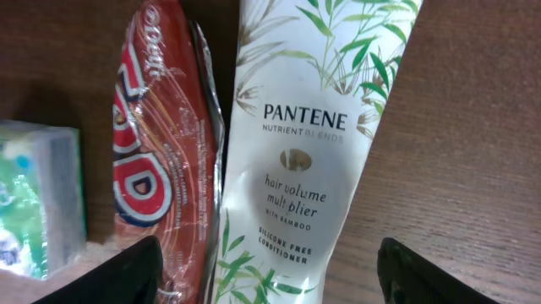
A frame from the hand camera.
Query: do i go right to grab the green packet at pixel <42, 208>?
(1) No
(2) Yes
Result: 1
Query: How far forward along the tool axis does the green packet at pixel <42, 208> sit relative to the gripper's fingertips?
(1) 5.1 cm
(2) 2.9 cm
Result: 2
